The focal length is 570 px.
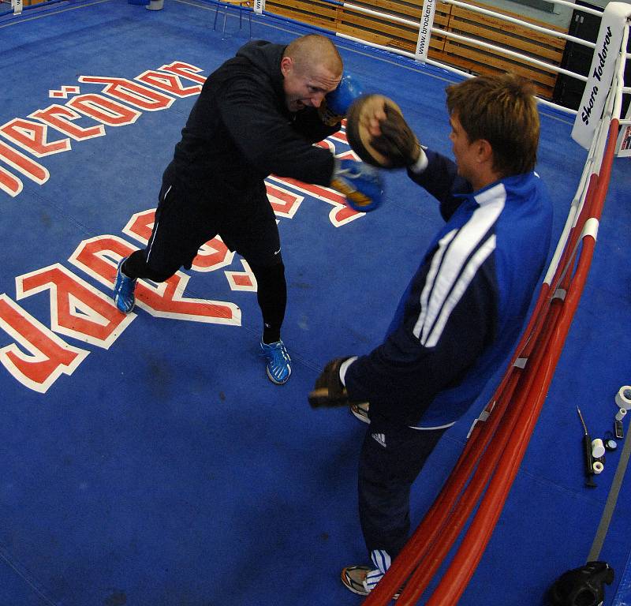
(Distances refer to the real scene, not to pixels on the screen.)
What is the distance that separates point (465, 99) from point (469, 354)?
0.62 m

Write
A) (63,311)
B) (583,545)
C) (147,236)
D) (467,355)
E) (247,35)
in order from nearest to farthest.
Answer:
(467,355) → (583,545) → (63,311) → (147,236) → (247,35)

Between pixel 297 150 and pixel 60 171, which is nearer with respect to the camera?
pixel 297 150

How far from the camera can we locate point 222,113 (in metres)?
1.91

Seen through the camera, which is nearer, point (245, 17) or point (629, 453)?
point (629, 453)

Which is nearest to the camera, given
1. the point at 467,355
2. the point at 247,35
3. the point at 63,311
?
the point at 467,355

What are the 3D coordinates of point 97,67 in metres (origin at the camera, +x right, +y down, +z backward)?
(-2.06, -2.22, -5.38)

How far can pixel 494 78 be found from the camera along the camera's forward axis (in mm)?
1401

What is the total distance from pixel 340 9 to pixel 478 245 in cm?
832

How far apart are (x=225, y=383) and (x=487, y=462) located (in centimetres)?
158

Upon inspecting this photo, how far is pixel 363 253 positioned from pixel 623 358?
5.20ft

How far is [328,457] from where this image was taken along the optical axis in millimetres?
2465

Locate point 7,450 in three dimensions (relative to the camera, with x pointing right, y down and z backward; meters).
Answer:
(-1.26, 0.60, -2.33)

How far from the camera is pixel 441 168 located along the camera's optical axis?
181 cm

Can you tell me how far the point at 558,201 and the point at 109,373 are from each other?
346cm

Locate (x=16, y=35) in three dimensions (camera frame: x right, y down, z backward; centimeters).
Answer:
(-304, -272, -579)

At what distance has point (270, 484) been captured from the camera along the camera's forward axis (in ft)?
7.68

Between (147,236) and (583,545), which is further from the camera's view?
(147,236)

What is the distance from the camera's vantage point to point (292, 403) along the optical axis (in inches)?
105

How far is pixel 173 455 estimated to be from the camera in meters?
2.40

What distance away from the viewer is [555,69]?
5.39 metres

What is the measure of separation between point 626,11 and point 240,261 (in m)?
3.65

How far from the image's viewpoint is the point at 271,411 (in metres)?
2.62
